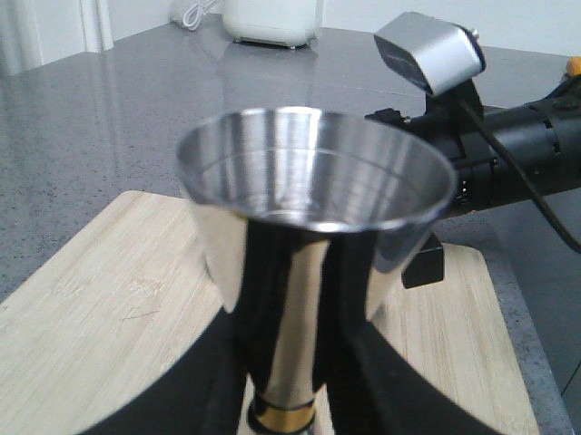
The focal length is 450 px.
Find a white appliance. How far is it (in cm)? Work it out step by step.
Pixel: (273, 18)
Edges: (222, 24), (318, 24)
Apparent span = 318 − 222 = 96 px
Physical span ≈ 20.0 cm
Distance from the camera = focal length × physical span / apparent span = 450 × 20.0 / 96 = 93.8 cm
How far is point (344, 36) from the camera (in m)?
1.143
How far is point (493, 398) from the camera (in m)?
0.220
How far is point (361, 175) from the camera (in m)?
0.095
